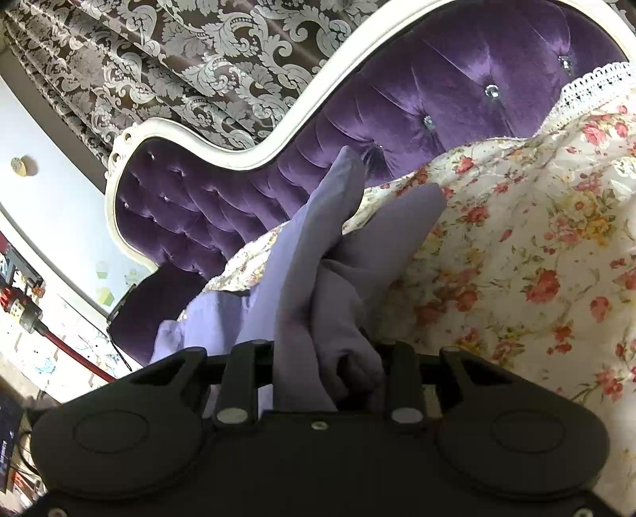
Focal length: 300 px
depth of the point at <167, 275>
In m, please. It's about 0.814 m away.
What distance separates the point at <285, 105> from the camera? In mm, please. 482 mm, roughly.
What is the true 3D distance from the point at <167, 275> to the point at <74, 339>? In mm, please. roughly 818 mm
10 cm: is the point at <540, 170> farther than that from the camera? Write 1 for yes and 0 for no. 1
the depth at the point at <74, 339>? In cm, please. About 102.1 cm.
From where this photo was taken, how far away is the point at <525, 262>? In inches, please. Around 6.2 in.
